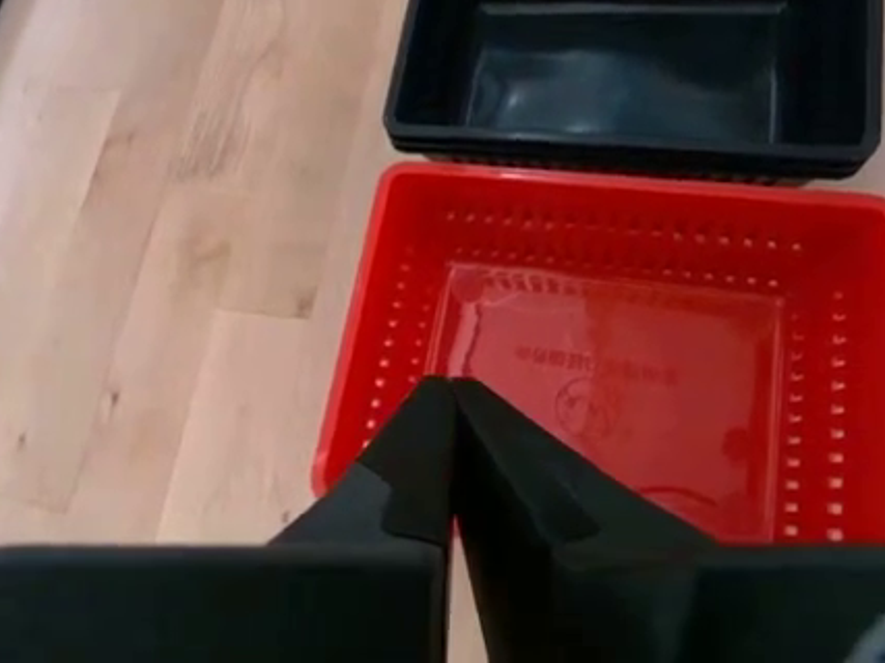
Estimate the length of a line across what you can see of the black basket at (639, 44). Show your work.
True span ≈ 15.4 cm
Edge pixels: (401, 48), (879, 48)
Apparent span = 879 - 401 = 478 px
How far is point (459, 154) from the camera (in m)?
0.247
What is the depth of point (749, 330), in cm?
23.8
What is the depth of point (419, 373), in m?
0.254
